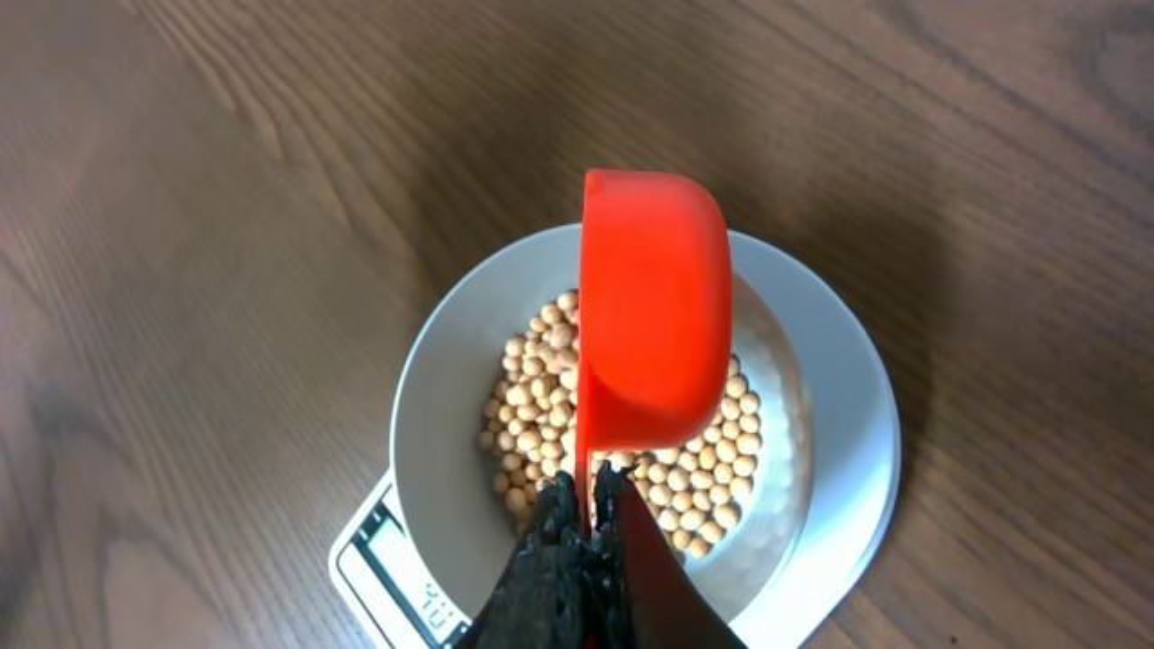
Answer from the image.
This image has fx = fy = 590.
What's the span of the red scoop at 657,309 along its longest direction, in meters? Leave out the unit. 0.053
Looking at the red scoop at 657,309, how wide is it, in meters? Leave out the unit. 0.026
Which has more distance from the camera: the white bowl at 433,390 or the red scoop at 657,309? white bowl
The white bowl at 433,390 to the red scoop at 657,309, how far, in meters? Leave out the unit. 0.110
